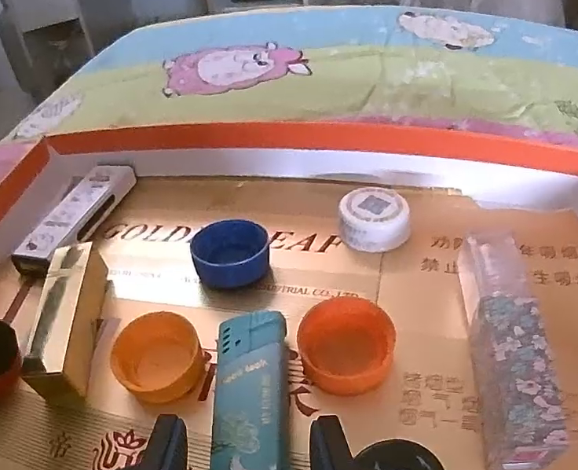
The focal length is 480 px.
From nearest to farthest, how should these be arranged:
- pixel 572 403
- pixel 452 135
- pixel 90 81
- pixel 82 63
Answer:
pixel 572 403
pixel 452 135
pixel 90 81
pixel 82 63

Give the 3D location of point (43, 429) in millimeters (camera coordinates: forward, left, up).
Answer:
(143, 85, -66)

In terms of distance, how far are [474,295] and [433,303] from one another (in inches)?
0.78

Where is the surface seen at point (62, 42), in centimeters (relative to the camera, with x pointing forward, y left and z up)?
(174.2, 90.7, 83.0)

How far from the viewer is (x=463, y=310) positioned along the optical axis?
165mm

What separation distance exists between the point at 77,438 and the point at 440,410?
0.391 ft

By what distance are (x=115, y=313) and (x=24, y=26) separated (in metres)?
1.962

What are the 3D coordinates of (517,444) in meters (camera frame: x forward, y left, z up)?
(0.110, -0.062, -0.053)

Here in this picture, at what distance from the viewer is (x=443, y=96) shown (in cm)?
30.1

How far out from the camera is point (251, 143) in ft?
0.743

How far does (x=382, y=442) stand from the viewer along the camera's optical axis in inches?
4.71

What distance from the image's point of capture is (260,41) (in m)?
0.414

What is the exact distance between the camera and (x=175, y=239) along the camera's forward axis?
0.213 meters

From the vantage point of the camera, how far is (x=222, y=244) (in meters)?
0.191

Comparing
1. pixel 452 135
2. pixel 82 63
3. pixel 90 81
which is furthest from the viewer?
pixel 82 63

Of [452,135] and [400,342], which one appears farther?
[452,135]

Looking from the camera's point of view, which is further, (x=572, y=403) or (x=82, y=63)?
(x=82, y=63)

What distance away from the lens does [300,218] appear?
212 millimetres

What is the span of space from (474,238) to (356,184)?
0.247 ft

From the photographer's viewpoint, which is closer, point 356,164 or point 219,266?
point 219,266

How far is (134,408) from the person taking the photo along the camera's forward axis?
0.148 metres

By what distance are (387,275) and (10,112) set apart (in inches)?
98.48

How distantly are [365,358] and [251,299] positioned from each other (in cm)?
5.1
